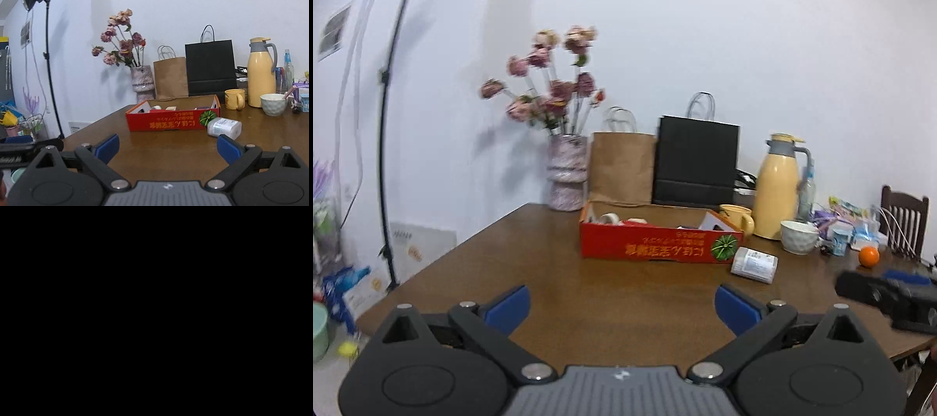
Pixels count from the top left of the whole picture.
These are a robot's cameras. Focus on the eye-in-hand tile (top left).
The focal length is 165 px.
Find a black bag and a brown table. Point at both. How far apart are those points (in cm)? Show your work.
Black bag: pixel (210, 68), depth ≈ 81.8 cm
Brown table: pixel (168, 148), depth ≈ 44.1 cm
Difference across the image ≈ 35.9 cm
Depth difference = 81.8 - 44.1 = 37.7 cm
Distance = √(difference across the image² + depth difference²) = √(35.9² + 37.7²) = 52.1 cm
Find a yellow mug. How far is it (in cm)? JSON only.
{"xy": [235, 99], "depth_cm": 68.2}
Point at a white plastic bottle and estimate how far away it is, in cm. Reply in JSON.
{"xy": [224, 127], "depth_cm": 42.3}
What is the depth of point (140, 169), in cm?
34.6
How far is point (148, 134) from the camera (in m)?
0.550
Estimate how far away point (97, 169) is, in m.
0.064
